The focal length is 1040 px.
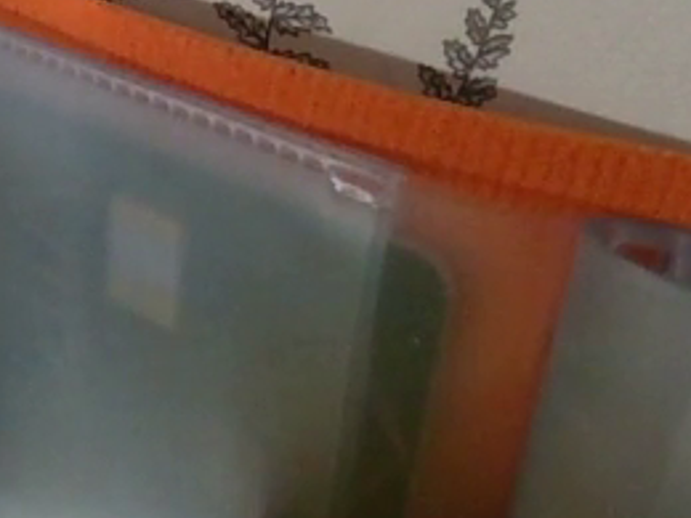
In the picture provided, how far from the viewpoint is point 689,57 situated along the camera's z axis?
2.71 inches

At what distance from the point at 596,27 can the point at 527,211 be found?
1.3 cm

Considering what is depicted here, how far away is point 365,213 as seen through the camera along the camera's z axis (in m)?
0.08

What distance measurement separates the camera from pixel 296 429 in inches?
3.50

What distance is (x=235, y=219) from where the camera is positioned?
0.09 meters

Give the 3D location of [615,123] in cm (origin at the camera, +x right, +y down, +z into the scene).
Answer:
(1.8, -0.9, 7.3)

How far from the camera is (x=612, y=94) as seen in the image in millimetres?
73

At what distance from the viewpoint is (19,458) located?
0.12m

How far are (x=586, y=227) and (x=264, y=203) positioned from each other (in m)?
0.03

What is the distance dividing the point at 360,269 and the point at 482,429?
15 mm

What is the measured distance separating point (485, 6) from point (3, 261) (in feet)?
0.20

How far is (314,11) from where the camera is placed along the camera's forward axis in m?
0.08

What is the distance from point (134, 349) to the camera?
99 millimetres

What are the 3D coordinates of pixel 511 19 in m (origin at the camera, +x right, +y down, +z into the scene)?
(0.012, -0.017, 0.075)

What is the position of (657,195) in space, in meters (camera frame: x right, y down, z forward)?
(0.019, -0.004, 0.068)

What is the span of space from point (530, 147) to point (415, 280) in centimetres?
1.3

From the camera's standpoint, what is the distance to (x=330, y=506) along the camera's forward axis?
0.09m
